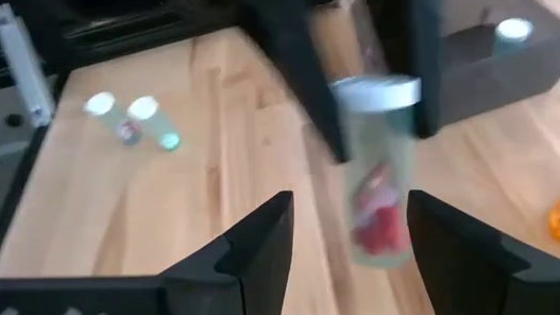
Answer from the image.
Prompt: If I push the grey bin seen at (489, 79) from its right side, will it move away from the centre or toward the centre of the photo?
Response: Toward the centre

Prompt: In a per-half count of items, which half's total, left or right, does the grey bin seen at (489, 79) add to?
Response: Right

